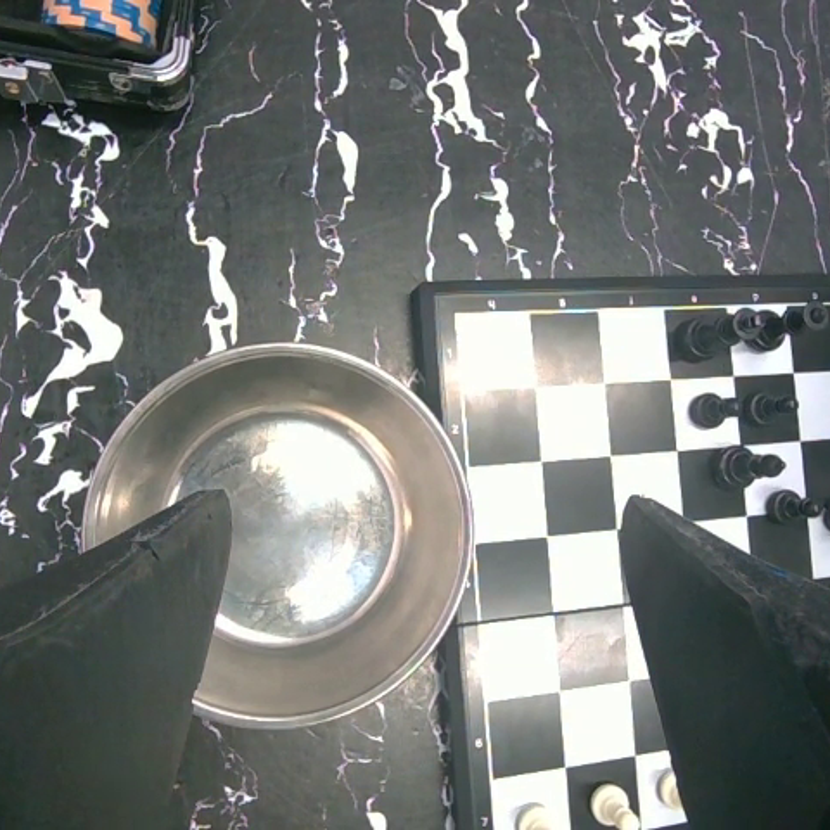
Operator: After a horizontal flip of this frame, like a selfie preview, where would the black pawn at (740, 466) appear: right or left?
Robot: left
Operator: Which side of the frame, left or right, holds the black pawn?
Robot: right
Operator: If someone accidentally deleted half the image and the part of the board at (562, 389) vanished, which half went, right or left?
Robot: right
